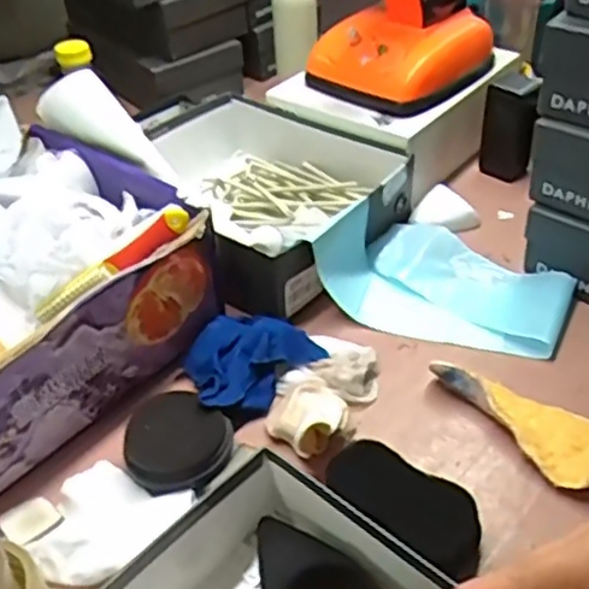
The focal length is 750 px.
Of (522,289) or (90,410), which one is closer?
(90,410)

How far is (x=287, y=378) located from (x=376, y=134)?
33.1cm

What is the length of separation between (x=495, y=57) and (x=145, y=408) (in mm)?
635

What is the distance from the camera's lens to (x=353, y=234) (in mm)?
807

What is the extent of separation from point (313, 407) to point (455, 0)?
20.50 inches

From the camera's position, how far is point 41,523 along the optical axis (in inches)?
24.63

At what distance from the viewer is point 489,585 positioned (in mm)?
348

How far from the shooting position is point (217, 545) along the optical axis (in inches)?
22.88

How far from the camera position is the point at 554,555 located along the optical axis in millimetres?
347

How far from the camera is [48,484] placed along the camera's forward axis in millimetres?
696

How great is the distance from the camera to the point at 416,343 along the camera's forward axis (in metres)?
0.75

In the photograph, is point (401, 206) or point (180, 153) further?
point (180, 153)

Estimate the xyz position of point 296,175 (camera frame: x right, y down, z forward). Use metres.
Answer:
(0.003, -0.153, 0.956)

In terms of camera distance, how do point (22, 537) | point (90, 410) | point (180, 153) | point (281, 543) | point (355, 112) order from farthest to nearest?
point (180, 153) → point (355, 112) → point (90, 410) → point (22, 537) → point (281, 543)

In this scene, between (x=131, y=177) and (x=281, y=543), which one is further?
(x=131, y=177)

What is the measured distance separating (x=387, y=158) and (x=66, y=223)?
376 mm

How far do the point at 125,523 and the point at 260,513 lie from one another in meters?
0.11

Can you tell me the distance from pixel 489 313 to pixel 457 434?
149 mm

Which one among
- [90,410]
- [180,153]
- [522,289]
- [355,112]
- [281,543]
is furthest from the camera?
[180,153]

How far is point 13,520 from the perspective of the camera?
638 millimetres

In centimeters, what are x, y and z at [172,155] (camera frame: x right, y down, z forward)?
(-16.2, -18.5, 99.9)

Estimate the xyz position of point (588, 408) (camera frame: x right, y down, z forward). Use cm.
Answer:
(26.9, 10.5, 67.7)

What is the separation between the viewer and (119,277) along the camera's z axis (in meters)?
0.64
